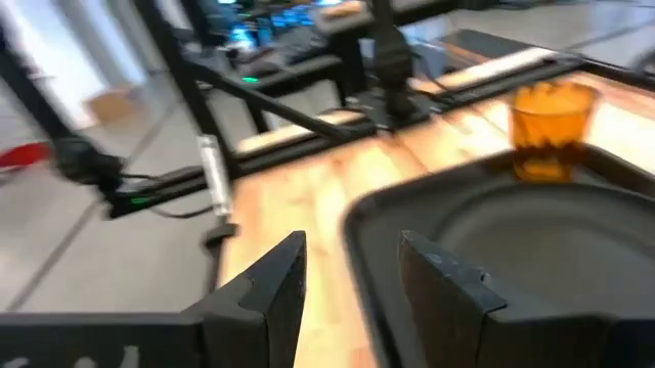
Depth to the cup at pixel (550, 116), please. Give it in inches. Number only.
=> 15.0
Check which of pixel (642, 182) and pixel (89, 107) is farther from the camera.
=> pixel (89, 107)
Determine the additional camera distance of pixel (29, 181) over pixel (366, 187). Give it in inches. Number only.
=> 130.8
distance camera pixel (485, 245)
Give it in inches. Number only.
=> 14.4
Tell me how far it is between the cup at pixel (550, 116) and pixel (475, 212). Give it in inches. Number only.
=> 5.4
Tell me the distance from the camera to pixel (475, 212). Give it in inches. Number only.
=> 15.8
